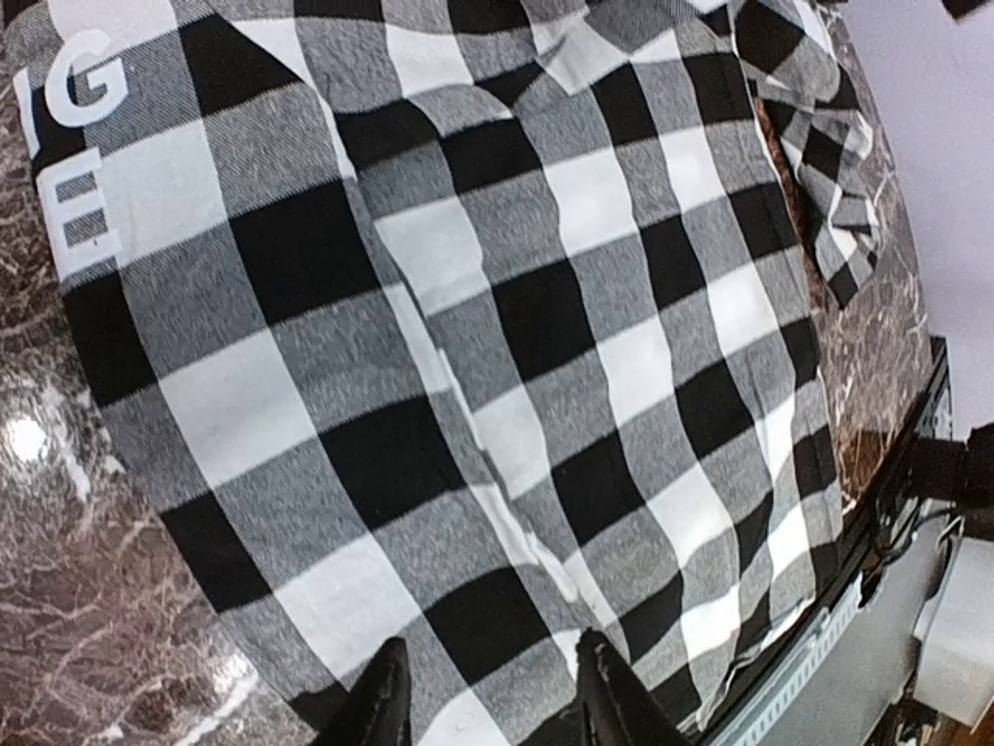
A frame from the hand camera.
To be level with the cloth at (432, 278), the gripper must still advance 11.9 cm.
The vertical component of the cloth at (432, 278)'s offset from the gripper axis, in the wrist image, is 4.3 cm up.
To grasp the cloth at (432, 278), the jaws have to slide left.
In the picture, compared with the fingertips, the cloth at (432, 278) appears higher.
